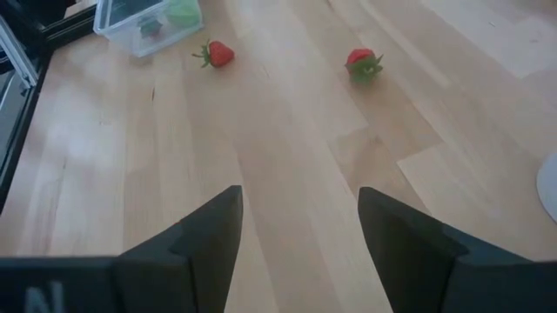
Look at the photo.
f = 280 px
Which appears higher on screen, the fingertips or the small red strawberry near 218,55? The small red strawberry near 218,55.
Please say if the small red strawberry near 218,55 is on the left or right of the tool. Left.
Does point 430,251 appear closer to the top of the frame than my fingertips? No.
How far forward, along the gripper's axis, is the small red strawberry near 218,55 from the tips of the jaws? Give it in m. 0.325 m.
